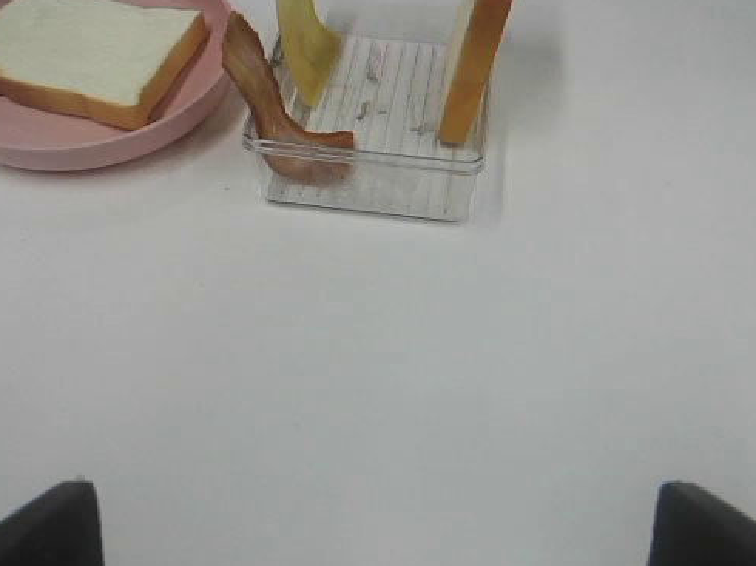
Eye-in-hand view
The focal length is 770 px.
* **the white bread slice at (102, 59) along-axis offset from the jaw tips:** 0.41 metres.
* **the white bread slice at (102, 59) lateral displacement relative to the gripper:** Left: 0.16 metres.
